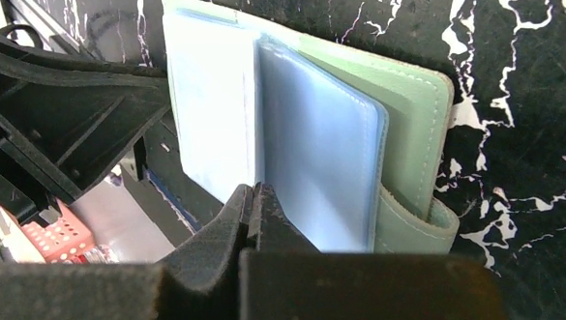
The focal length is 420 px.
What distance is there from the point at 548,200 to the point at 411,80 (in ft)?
0.155

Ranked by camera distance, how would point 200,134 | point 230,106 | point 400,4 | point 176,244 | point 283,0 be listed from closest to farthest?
point 400,4 → point 283,0 → point 230,106 → point 200,134 → point 176,244

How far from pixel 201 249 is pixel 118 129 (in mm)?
163

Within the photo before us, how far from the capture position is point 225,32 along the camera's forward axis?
0.175 m

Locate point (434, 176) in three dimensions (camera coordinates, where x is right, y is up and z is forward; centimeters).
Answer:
(4.7, -0.5, 13.0)

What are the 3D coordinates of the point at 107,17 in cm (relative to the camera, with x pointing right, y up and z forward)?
(-12.7, 10.3, 29.6)

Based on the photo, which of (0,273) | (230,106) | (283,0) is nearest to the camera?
(0,273)

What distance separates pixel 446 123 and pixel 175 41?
0.449 feet

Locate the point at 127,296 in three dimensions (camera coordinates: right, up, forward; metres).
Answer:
(-0.012, -0.010, 0.032)

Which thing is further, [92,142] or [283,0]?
[92,142]

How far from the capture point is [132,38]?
276mm

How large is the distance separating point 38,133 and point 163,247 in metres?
0.216

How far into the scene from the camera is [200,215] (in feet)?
0.978

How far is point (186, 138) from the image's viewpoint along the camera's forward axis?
8.93 inches

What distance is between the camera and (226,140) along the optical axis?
0.199 metres

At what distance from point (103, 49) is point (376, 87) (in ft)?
0.880

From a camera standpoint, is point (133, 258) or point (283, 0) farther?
point (133, 258)

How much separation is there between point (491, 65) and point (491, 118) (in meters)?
0.014

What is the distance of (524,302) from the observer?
124mm

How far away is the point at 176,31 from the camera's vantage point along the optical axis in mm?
198

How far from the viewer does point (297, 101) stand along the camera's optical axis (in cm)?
16.0

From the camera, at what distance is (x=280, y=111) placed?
0.171 m

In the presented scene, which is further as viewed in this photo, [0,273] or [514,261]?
[514,261]
